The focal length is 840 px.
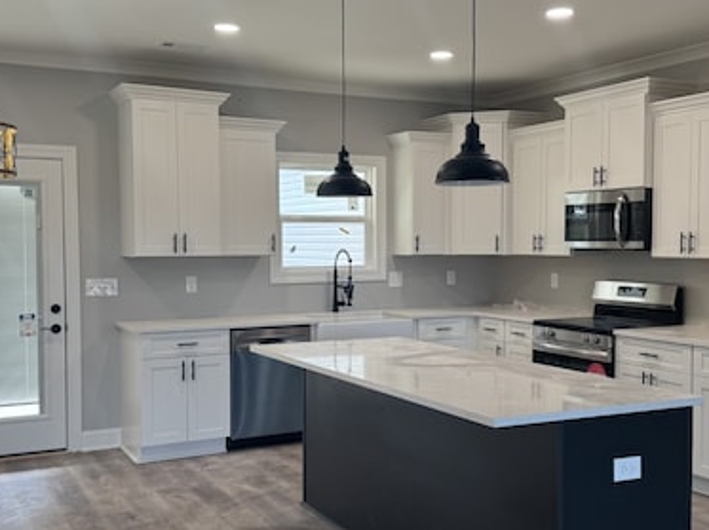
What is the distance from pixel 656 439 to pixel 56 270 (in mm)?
4326

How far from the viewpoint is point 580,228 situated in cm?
598

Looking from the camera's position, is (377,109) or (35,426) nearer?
(35,426)

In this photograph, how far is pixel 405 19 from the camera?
498cm

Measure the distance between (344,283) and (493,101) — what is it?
85.5 inches

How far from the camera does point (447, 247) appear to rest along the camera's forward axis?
23.3 feet

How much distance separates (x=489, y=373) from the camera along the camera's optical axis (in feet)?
12.1

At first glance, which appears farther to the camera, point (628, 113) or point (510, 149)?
point (510, 149)

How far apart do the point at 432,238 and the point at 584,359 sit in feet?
6.40

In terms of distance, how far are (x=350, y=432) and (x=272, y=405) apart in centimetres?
203

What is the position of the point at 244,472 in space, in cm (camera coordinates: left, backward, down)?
(72, -551, 135)

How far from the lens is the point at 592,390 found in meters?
3.20

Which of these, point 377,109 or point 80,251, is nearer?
point 80,251

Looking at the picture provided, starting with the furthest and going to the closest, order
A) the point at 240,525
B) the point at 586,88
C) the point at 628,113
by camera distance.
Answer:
the point at 586,88
the point at 628,113
the point at 240,525

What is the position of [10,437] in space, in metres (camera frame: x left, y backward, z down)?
(2.37, -5.86, 1.20)

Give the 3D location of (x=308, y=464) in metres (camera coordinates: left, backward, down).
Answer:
(0.25, -4.69, 1.11)

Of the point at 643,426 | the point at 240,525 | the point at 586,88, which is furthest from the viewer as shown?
the point at 586,88

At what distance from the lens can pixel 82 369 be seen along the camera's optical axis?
6057 mm

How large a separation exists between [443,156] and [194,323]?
2.57 m

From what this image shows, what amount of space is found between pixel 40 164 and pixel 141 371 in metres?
1.60

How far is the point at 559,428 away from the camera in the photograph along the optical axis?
2852mm

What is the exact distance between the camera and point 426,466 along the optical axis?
3622 millimetres
